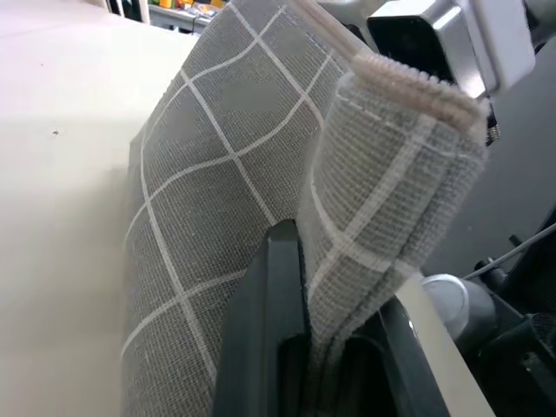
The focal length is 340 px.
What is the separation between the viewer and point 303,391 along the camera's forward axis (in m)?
0.061

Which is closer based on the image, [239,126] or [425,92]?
[425,92]

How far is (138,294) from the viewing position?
0.329 ft

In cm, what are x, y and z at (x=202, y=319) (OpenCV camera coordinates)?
(-1.9, 2.8, 8.7)

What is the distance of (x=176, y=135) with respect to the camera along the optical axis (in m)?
0.125

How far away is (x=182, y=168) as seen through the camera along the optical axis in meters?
0.114

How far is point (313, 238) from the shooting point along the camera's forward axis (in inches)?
2.46

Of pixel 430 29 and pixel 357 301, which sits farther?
pixel 430 29

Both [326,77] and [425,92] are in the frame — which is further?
[326,77]

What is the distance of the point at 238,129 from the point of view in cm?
11.7

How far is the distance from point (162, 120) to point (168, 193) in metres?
0.044

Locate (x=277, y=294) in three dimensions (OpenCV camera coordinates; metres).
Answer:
(0.000, 0.015, 0.061)

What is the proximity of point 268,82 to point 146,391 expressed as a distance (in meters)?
0.099

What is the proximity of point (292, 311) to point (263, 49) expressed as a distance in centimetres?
9.9

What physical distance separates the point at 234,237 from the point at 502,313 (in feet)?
1.236

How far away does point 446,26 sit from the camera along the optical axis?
0.103 meters

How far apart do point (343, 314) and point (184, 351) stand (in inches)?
1.85

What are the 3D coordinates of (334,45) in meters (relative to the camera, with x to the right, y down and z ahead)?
(0.017, -0.049, 0.101)

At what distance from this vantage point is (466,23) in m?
0.104

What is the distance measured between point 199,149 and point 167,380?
0.233ft

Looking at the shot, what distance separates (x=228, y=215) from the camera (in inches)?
4.02
